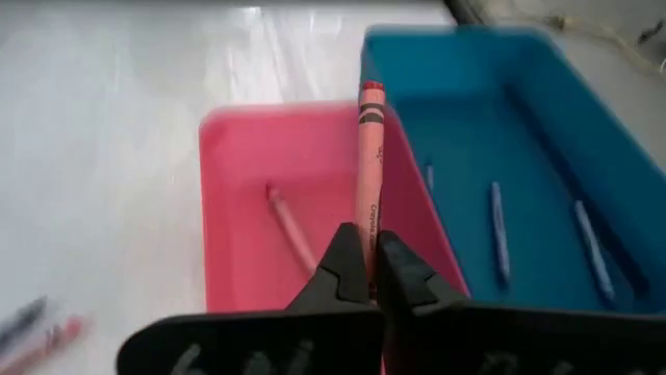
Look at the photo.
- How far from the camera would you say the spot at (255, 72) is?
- 35.6 centimeters
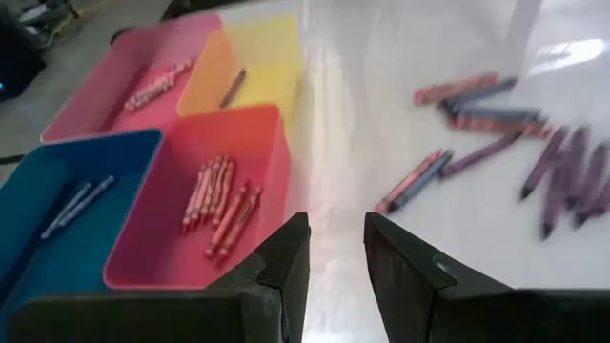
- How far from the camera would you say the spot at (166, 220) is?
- 31.1 centimeters
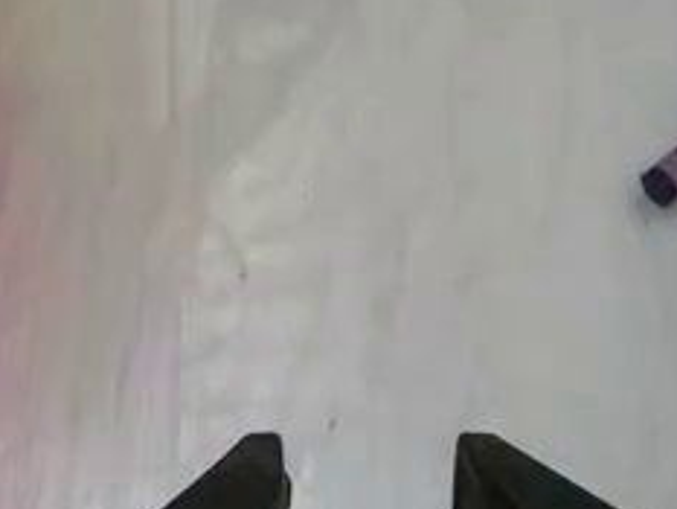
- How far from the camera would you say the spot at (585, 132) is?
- 21.1 centimeters
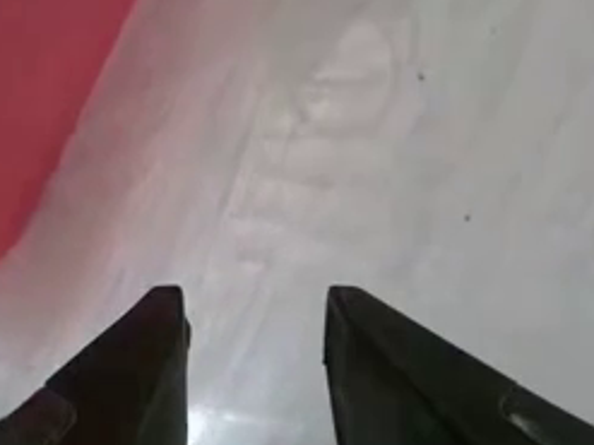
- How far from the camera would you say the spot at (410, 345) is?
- 8.9 centimeters
